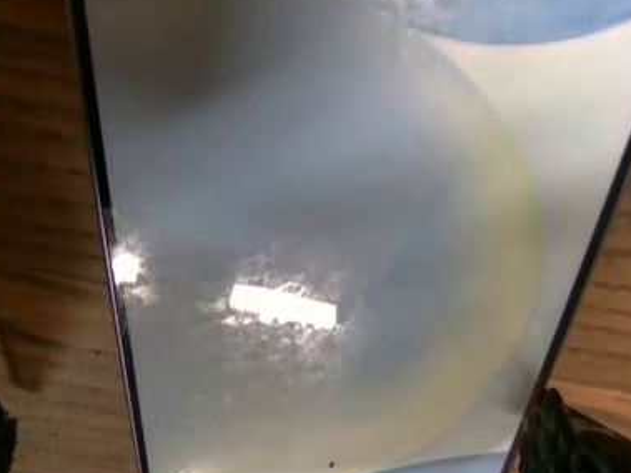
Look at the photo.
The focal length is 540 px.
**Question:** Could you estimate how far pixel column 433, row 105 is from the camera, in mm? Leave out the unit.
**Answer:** 77

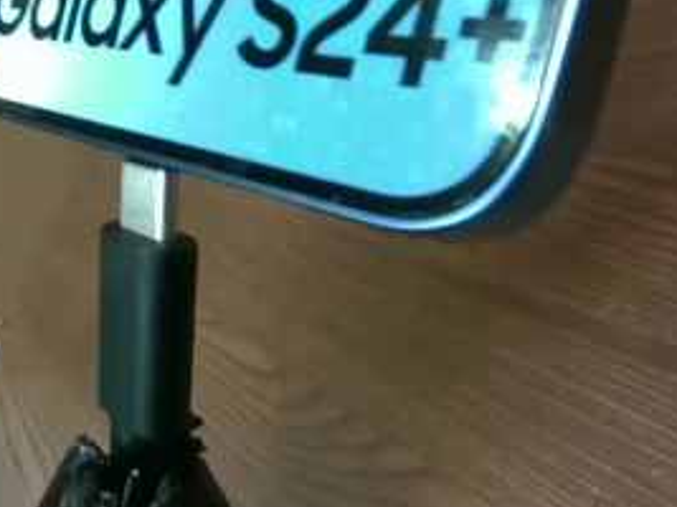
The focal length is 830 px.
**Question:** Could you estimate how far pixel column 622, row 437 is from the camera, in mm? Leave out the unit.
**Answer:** 352

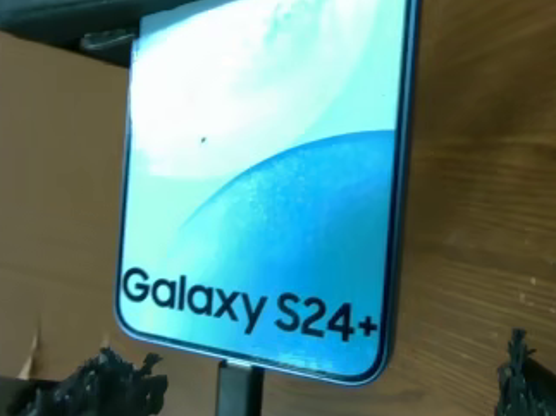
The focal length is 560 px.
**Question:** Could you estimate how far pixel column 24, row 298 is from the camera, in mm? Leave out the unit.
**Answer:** 836

